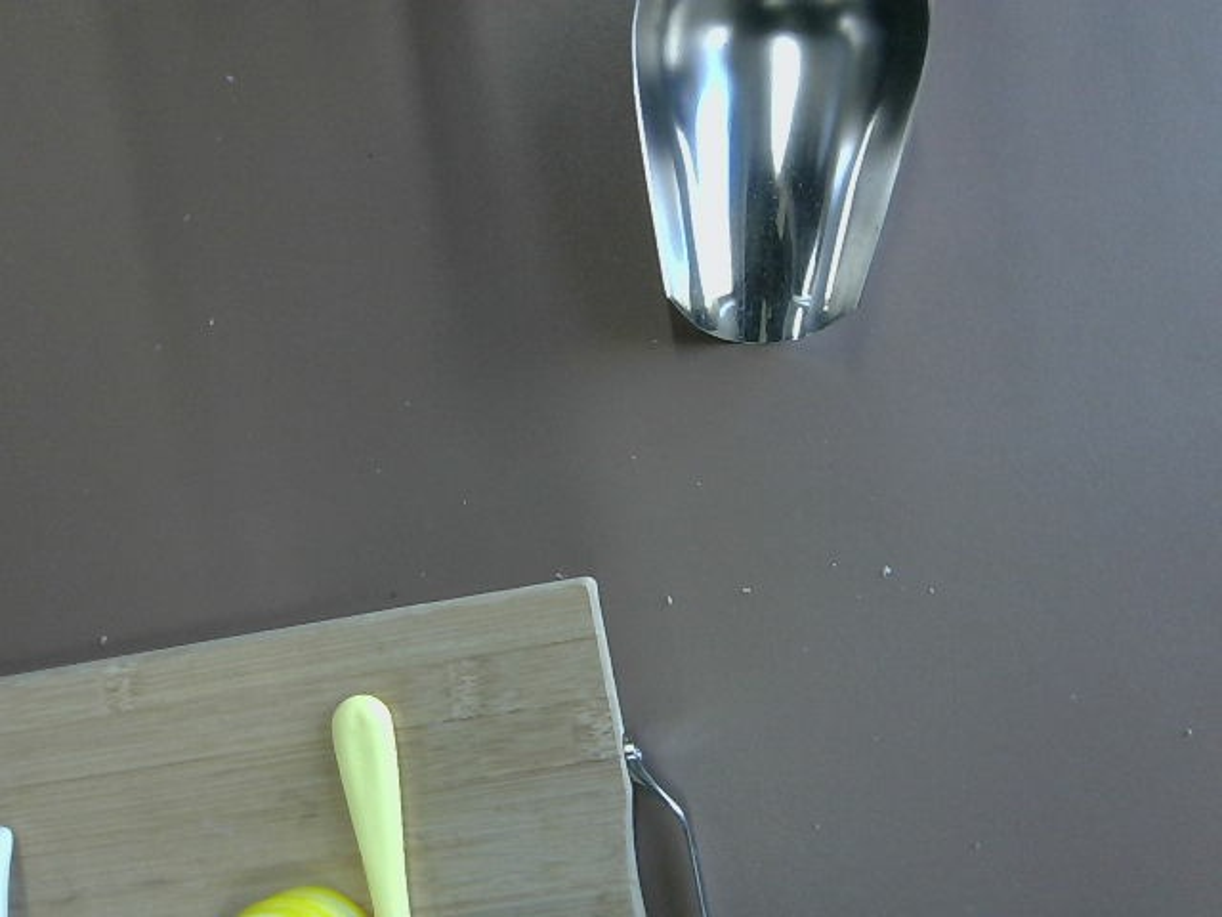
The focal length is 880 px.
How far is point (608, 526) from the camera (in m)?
0.335
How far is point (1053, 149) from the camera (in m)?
0.318
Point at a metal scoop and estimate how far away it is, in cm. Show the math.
Pixel: (774, 155)
Opposite edges: (644, 171), (898, 171)
Span in the image = 898 - 644 = 254 px
Real span ≈ 8.8 cm
Depth = focal length · real span / span in the image = 880 · 8.8 / 254 = 30.5 cm
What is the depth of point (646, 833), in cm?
33.1
